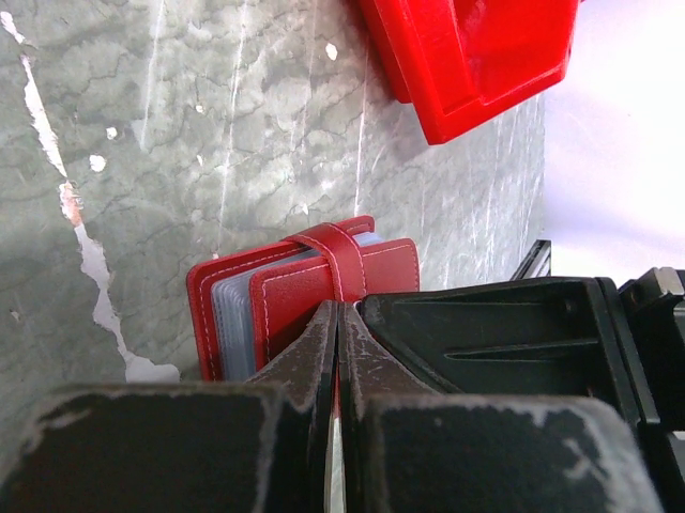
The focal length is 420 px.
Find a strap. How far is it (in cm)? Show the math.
Location: (324, 237)
Opposite edges: (309, 227), (366, 294)
Size in pixels = √((366 − 309)² + (294 − 227)²) = 88 px
Physical size ≈ 3.4 cm
Depth = focal length × physical size / size in pixels = 420 × 3.4 / 88 = 16.2 cm
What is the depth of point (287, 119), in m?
0.16
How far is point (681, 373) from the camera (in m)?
0.12
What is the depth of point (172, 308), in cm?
12.4
